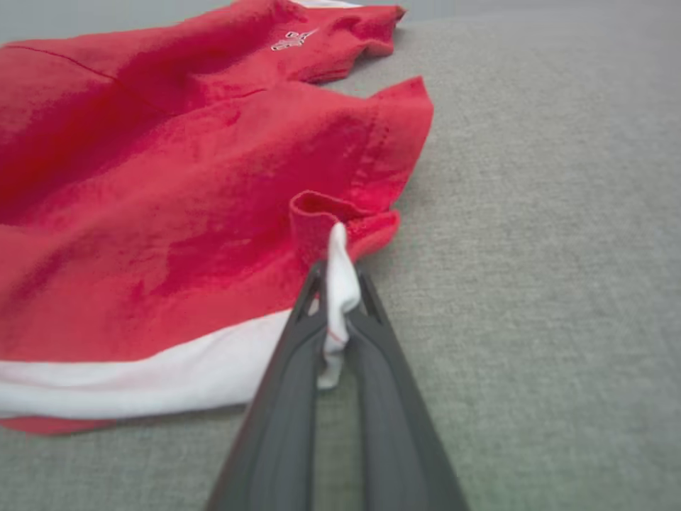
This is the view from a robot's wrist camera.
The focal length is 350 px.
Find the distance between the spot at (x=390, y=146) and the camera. About 11.3 cm.
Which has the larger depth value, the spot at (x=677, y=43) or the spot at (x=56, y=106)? The spot at (x=677, y=43).
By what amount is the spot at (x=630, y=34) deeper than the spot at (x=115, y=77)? About 5.2 cm.
